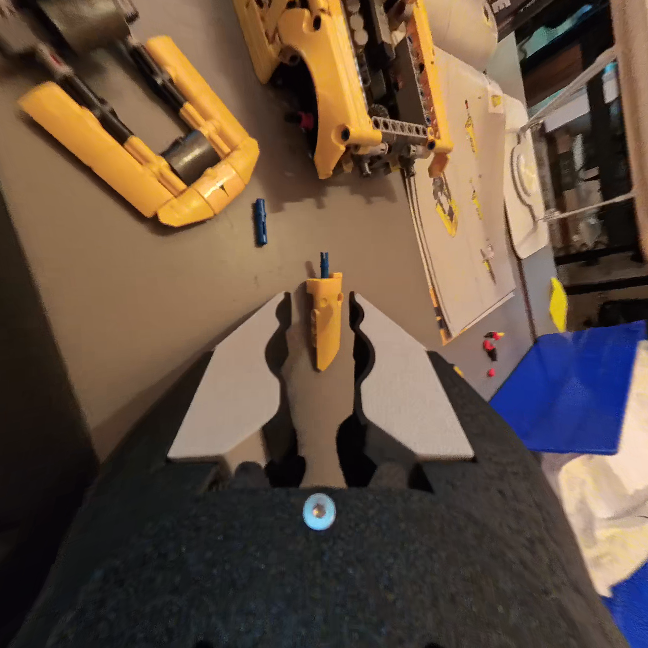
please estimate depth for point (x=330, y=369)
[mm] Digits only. 172
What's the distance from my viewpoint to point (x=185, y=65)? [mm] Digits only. 124
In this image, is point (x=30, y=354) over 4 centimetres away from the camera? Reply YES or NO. YES
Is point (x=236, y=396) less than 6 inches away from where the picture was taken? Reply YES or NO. YES
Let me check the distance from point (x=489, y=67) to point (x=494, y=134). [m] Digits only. 0.143
